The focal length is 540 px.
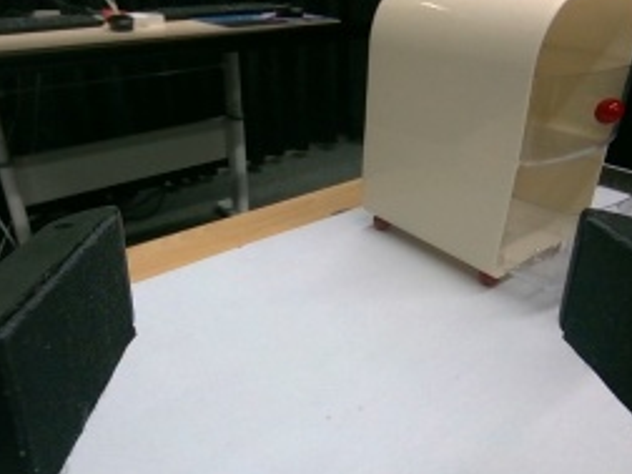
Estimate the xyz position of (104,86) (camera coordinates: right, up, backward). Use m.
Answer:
(-0.757, 0.536, -1.947)

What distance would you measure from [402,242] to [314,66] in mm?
2258

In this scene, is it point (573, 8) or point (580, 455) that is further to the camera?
point (573, 8)

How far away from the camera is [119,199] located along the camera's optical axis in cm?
217.8

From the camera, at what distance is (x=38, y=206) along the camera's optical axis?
6.475 ft

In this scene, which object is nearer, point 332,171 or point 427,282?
point 427,282

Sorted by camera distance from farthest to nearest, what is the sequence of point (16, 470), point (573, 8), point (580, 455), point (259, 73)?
point (259, 73) > point (573, 8) > point (580, 455) > point (16, 470)

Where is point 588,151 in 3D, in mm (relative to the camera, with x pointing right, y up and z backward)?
(195, 61, -394)

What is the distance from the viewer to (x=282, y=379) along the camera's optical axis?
0.327m

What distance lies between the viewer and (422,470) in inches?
10.58

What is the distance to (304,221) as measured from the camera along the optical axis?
22.31 inches

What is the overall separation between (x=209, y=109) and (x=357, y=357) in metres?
2.034

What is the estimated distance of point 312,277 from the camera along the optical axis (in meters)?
0.439

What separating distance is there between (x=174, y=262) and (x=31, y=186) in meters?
1.325

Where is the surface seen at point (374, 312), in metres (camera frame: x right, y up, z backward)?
(0.043, -0.055, -0.393)

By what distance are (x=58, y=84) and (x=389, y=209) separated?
170.4 cm

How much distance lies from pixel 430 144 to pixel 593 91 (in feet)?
0.378

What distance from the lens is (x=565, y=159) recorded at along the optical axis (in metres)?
0.385

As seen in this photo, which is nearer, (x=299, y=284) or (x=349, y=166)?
(x=299, y=284)

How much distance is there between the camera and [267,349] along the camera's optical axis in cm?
35.4

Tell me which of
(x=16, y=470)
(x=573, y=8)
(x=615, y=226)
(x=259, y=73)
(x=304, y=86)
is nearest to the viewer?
(x=16, y=470)

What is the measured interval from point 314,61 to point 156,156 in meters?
1.090

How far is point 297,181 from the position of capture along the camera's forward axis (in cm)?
241.2
